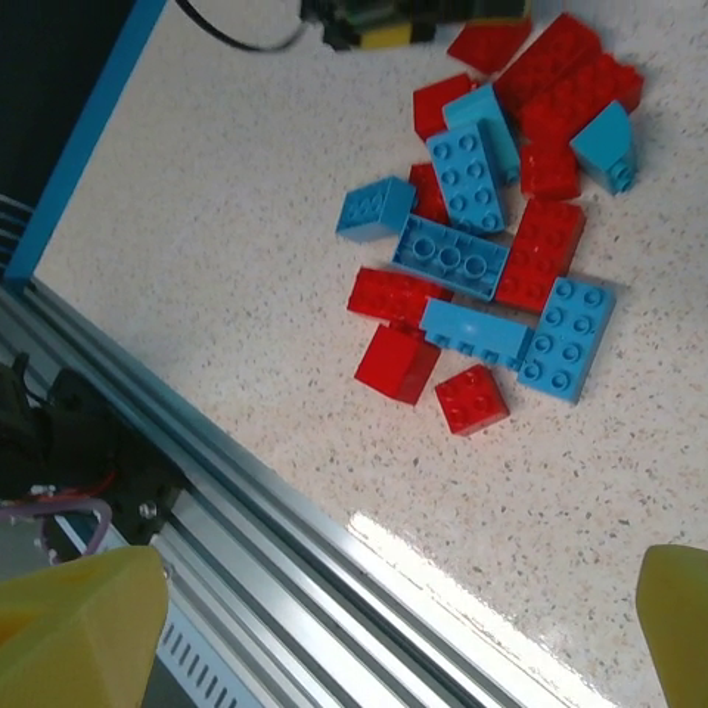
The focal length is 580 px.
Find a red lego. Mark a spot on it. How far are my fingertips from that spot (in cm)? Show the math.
Where the fingertips would meet: at (400, 574), depth: about 9.3 cm
Red lego: at (469, 397), depth: about 33.3 cm
Ahead = object depth - fingertip depth = 33.3 - 9.3 = 24.0 cm
Right of the fingertips: about 4.4 cm
Down from the fingertips: about -1.3 cm
Distance = sqrt(ahead^2 + right^2 + down^2) = sqrt(24.0^2 + 4.4^2 + (-1.3)^2) = 24.4 cm
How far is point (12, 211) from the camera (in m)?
0.654
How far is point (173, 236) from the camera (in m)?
0.519
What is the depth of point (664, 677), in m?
0.086
